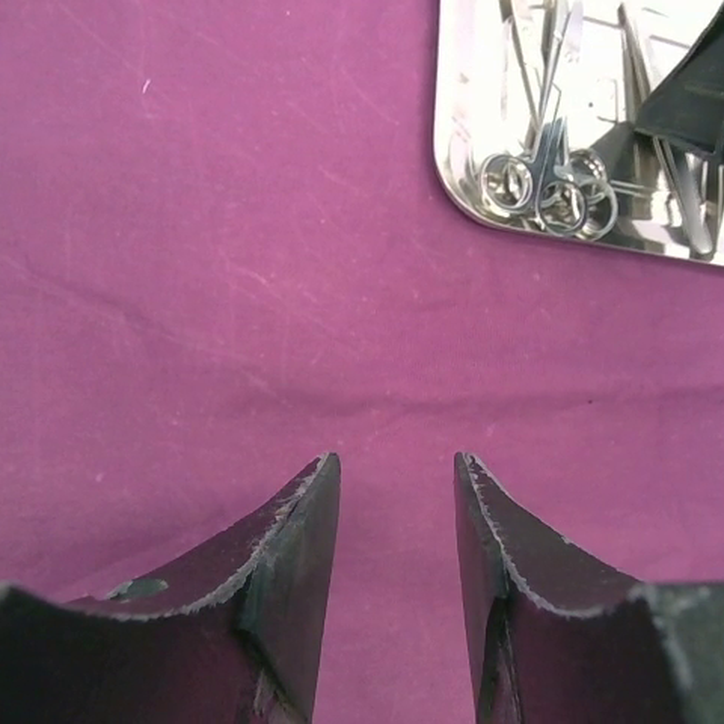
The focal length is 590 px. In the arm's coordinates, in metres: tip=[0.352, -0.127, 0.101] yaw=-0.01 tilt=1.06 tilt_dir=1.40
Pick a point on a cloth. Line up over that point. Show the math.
Cloth: at (214, 278)
Where the gripper would land: (348, 470)
Offset right in the image ~ -0.055 m
Offset up in the image ~ 0.073 m
Image right, in the arm's axes = (cos(yaw), sin(yaw)) = (cos(-0.01), sin(-0.01)) = (1.000, -0.010)
Image up, in the arm's axes = (-sin(yaw), cos(yaw)) = (0.010, 1.000)
Move = offset right * image right + offset up * image up = -0.055 * (1.000, -0.010) + 0.073 * (0.010, 1.000) = (-0.054, 0.074) m
New position = tip + move = (0.352, -0.127) + (-0.054, 0.074) = (0.298, -0.053) m
Distance to move = sqrt((-0.054)**2 + 0.074**2) = 0.092 m
Lined up to begin with (within 0.02 m)? 0.092 >= 0.02, so no
